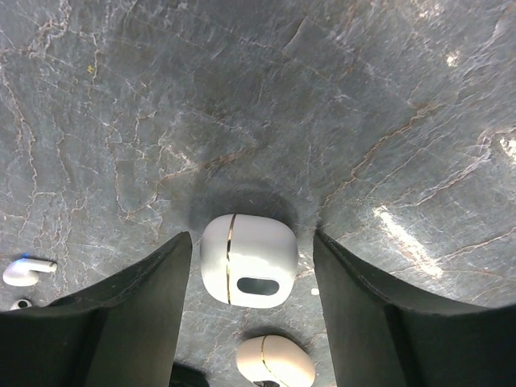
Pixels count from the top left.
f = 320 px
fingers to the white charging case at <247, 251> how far 1.9 centimetres
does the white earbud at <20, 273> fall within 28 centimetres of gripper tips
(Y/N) Y
